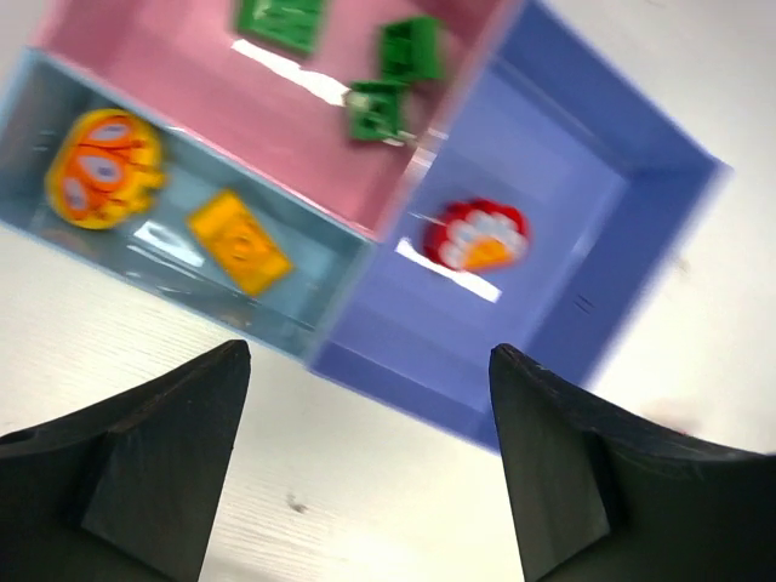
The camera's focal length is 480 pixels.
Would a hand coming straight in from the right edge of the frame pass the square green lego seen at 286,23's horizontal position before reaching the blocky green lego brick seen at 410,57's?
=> no
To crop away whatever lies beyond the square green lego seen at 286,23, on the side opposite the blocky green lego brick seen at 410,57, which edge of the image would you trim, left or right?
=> left
